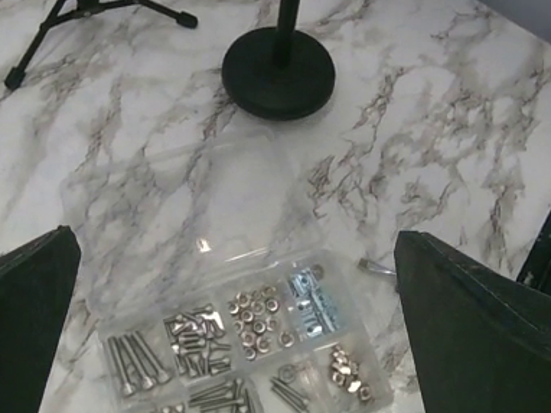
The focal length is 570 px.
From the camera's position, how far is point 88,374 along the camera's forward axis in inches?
17.66

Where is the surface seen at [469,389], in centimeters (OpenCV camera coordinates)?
(3.4, 3.2, 10.2)

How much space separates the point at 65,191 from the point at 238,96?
18.1 cm

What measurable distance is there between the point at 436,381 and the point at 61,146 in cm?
47.1

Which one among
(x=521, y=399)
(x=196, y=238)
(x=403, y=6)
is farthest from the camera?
(x=403, y=6)

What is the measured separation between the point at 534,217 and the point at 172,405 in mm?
388

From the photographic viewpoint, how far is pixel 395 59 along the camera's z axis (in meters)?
0.618

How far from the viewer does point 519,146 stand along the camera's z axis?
0.598 m

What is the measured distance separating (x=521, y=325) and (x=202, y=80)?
0.517 meters

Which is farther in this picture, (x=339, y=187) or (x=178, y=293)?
(x=339, y=187)

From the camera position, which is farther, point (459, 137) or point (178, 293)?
point (459, 137)

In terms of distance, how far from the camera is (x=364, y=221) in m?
0.536

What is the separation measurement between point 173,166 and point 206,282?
0.378ft

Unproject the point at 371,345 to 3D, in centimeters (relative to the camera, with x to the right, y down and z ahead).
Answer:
(8.1, 11.8, 48.9)

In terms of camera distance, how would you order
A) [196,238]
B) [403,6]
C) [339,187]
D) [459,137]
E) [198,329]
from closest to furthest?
[198,329] → [196,238] → [339,187] → [459,137] → [403,6]

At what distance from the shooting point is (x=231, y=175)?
21.02 inches

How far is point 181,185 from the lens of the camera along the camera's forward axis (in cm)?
52.2

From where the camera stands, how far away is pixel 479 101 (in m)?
0.614

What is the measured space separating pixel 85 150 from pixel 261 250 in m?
0.188

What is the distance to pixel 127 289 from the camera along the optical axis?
1.568ft

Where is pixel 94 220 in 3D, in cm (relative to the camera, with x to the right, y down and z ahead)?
(-16.0, 1.2, 49.7)

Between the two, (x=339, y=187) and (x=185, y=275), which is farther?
(x=339, y=187)

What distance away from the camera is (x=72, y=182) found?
506 millimetres
